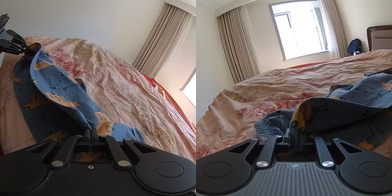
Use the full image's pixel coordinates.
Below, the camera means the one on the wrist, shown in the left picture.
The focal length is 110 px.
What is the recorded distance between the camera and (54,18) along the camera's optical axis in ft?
3.545

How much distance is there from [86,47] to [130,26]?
5.630 ft

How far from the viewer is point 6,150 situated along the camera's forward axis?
152mm

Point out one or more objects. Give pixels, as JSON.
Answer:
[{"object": "pants", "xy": [59, 93]}]

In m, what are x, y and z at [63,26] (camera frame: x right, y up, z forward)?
(-0.437, 0.960, 1.235)

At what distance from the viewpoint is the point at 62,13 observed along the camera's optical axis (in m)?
1.087

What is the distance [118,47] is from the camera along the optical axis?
207.8cm

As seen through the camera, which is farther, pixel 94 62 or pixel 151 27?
pixel 151 27

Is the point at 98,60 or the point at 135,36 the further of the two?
the point at 135,36

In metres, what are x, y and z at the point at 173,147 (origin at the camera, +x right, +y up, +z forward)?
(0.295, -0.181, 0.328)

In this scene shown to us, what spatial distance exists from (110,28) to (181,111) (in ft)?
5.350

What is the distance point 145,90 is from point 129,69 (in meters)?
0.167

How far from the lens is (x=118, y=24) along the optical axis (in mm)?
1651

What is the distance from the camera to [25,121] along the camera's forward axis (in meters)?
0.202

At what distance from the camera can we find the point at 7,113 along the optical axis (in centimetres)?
20.1

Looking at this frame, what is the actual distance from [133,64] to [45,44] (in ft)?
8.452

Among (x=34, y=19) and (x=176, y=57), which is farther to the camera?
(x=176, y=57)

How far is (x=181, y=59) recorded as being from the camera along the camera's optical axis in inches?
75.38
